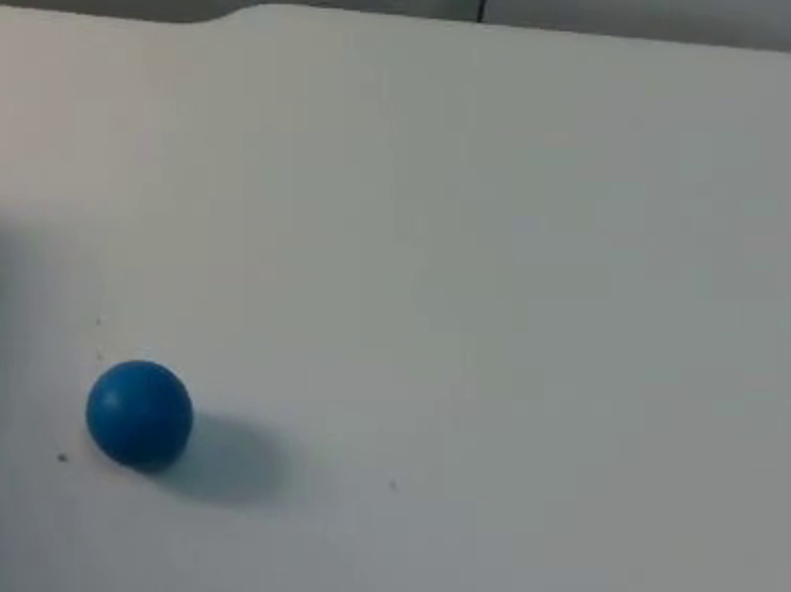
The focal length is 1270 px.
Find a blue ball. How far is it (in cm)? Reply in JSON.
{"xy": [141, 411], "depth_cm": 50.6}
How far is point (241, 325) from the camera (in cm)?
59.0
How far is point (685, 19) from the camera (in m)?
0.797
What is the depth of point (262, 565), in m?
0.510
